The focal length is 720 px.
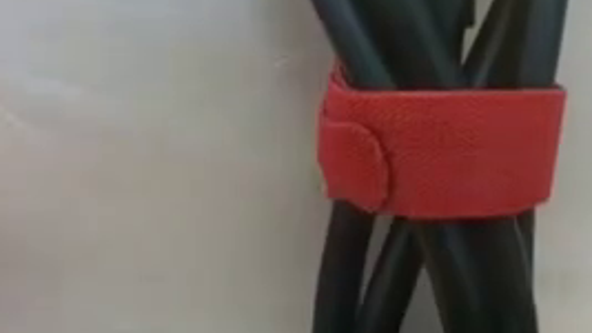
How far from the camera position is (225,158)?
112 millimetres

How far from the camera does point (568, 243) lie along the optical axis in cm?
11.9

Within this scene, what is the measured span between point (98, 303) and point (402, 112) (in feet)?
0.20

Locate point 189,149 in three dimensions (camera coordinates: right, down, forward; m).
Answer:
(-0.015, -0.002, 0.112)

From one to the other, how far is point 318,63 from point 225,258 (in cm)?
3.3

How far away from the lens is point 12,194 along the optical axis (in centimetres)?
11.1

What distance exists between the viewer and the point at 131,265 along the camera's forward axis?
113mm

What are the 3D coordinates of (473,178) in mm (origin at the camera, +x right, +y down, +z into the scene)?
(20, 1, 78)

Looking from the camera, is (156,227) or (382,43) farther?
(156,227)

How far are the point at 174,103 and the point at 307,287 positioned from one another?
0.113 feet

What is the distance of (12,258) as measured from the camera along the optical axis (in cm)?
11.2

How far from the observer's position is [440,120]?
0.250 ft

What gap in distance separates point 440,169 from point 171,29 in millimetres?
50

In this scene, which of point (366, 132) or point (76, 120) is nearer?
point (366, 132)

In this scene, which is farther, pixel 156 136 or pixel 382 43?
pixel 156 136

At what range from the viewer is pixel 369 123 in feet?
0.25

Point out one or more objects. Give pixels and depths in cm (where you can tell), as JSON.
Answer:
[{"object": "black cable", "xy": [451, 265]}, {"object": "red strap", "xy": [444, 140], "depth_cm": 7.7}]

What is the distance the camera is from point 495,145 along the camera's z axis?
7.7 cm
